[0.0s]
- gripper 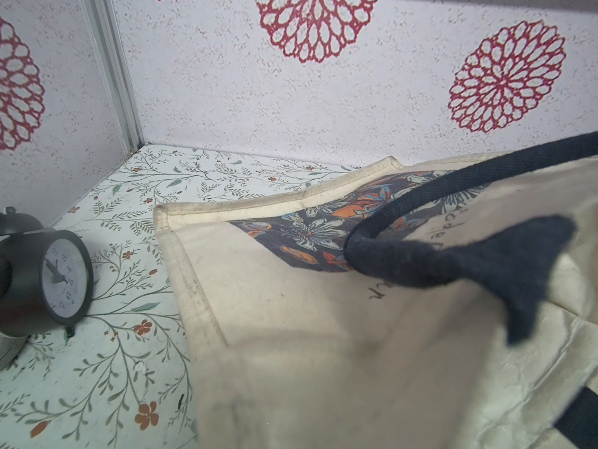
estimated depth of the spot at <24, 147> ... 31.8 cm
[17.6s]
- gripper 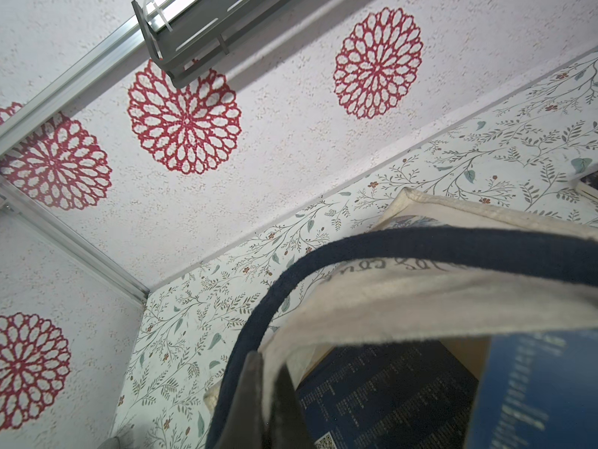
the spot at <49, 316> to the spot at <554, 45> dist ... 109.4 cm
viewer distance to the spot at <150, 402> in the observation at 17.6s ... 41.5 cm
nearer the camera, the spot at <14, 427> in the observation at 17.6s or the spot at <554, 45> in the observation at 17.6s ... the spot at <14, 427> in the observation at 17.6s
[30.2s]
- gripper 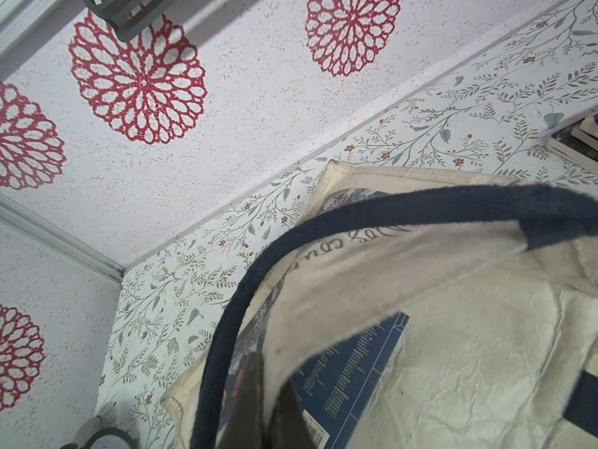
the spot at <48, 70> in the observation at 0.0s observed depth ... 34.0 cm
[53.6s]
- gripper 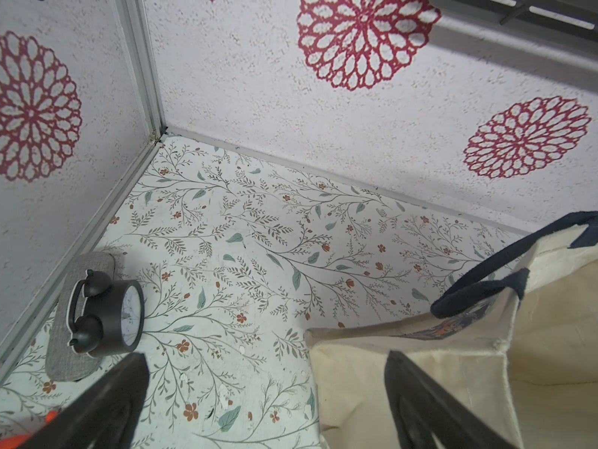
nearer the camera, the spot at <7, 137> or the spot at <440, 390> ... the spot at <440, 390>
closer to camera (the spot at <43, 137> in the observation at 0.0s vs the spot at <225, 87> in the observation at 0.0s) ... the spot at <43, 137> in the observation at 0.0s
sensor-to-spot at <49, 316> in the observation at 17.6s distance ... 43.6 cm
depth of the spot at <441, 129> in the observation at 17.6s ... 56.5 cm
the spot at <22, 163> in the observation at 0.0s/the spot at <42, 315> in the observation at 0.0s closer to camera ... the spot at <42, 315> in the observation at 0.0s
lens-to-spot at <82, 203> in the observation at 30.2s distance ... 48.4 cm
